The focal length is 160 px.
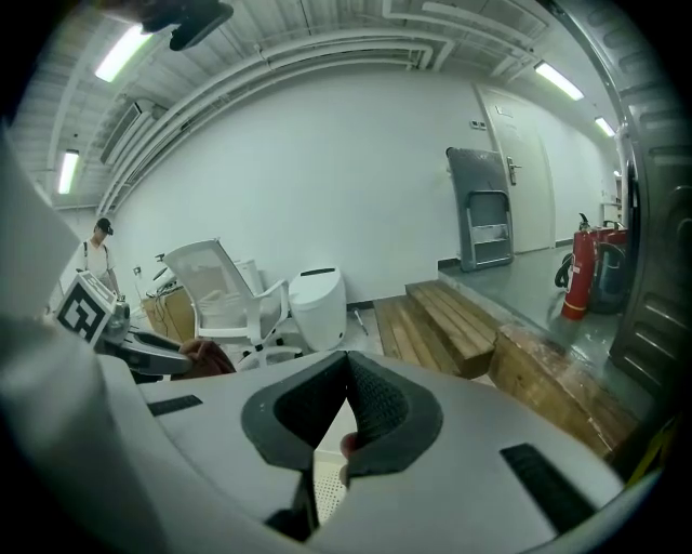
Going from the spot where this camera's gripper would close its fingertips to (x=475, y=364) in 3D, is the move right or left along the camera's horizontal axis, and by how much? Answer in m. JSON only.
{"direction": "right", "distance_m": 0.627}

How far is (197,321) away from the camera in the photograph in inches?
29.65

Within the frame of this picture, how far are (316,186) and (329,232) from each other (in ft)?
1.449

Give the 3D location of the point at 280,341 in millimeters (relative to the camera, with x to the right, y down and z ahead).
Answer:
(-545, 594, 1251)

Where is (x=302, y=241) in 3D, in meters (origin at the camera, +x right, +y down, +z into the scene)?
(-0.420, -0.273, 1.530)

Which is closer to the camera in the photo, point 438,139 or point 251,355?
point 251,355

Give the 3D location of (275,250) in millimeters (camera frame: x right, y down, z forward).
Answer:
(-711, -199, 1565)

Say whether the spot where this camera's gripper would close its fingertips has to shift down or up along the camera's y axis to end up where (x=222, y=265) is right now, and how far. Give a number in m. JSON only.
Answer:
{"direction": "up", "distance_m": 0.073}

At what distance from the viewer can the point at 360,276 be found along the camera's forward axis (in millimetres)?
1580

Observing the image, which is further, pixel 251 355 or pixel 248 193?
pixel 248 193

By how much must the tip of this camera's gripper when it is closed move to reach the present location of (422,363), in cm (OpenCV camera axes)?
(40.3, 43.0, 63.4)

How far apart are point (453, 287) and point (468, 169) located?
3.472ft

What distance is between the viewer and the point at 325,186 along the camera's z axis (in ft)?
4.591

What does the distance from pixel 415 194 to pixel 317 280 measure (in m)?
1.172

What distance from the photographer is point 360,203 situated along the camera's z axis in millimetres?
1420

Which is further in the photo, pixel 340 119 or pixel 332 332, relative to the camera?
pixel 340 119

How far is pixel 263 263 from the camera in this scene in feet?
5.266

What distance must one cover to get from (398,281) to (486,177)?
1.309 m

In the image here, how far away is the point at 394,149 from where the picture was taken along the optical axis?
1.285 meters

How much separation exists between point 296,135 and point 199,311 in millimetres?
1681

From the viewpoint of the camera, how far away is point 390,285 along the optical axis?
158.6 cm

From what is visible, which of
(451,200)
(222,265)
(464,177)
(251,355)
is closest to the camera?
(222,265)

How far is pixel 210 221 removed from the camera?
1528mm

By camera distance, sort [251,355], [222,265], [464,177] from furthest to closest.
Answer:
1. [464,177]
2. [251,355]
3. [222,265]

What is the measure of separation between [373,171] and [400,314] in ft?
4.162

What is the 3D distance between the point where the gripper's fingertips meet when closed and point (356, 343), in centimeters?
117.3

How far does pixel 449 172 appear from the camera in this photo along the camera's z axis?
1.288 m
